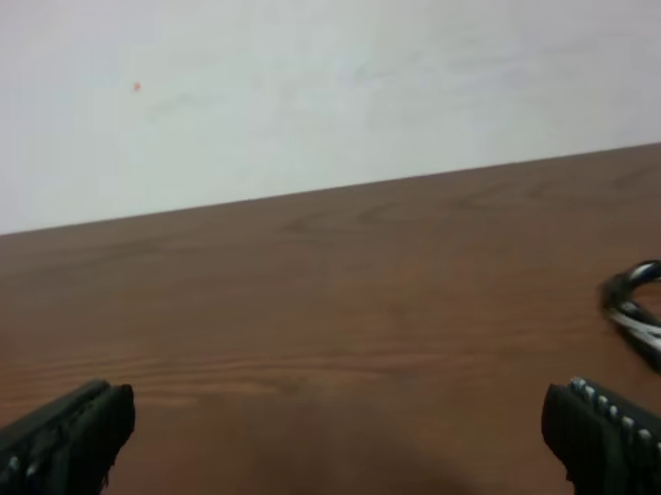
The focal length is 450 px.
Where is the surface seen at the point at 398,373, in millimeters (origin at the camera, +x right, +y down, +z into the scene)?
(49, 91, 320)

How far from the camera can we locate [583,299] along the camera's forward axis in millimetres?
359

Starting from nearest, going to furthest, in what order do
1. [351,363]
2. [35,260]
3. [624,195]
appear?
[351,363] → [624,195] → [35,260]

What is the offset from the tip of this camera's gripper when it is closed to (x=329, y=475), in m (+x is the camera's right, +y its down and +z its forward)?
(-0.002, 0.100, 0.166)

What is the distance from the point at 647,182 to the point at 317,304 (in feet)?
1.40

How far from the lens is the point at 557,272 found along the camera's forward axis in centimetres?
39.4

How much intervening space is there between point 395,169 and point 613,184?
0.879ft

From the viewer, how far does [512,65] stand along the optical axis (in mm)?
560

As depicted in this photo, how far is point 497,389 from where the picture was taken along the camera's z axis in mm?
295

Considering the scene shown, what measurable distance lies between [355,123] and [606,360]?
40.3 cm

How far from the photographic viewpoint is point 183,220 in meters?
0.59

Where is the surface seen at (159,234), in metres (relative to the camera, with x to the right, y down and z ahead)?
(-0.215, -0.016, 0.567)

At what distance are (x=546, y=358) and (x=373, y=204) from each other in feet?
0.98

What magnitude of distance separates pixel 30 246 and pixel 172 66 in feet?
0.98

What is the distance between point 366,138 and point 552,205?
0.804 feet

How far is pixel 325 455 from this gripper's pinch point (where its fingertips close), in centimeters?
20.1

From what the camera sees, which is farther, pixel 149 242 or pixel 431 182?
pixel 431 182

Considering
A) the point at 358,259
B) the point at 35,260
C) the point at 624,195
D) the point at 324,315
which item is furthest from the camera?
the point at 35,260

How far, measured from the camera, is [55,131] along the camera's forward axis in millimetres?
569

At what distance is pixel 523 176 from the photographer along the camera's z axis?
1.892ft

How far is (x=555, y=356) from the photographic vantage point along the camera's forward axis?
1.025 ft

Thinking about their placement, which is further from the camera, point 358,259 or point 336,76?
point 336,76

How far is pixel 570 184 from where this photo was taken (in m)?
0.54

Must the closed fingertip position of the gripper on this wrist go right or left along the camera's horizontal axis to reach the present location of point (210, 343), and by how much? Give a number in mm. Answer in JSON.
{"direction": "left", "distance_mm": 102}

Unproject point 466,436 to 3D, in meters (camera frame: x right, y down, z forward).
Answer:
(0.083, 0.116, 0.270)

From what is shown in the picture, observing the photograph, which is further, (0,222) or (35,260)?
(0,222)

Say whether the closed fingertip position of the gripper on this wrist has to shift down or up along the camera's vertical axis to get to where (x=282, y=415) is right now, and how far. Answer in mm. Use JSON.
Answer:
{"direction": "down", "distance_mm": 80}
